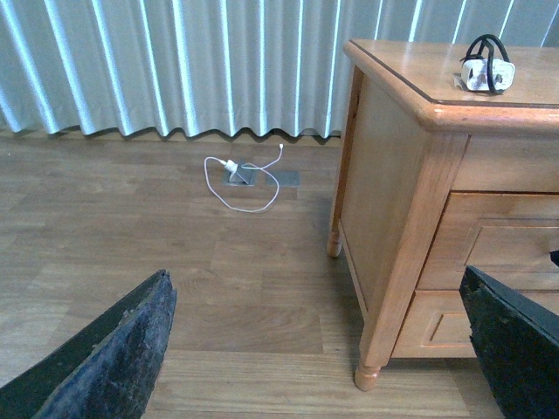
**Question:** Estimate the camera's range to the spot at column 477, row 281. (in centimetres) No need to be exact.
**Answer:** 9 cm

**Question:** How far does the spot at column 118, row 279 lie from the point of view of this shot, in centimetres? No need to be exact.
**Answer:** 84 cm

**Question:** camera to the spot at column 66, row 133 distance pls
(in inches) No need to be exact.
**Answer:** 60 in

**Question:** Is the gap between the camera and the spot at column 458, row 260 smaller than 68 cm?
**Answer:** yes

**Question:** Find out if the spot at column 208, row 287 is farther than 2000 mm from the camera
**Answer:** no

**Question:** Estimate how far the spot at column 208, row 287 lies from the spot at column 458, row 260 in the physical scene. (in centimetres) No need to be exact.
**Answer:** 57 cm

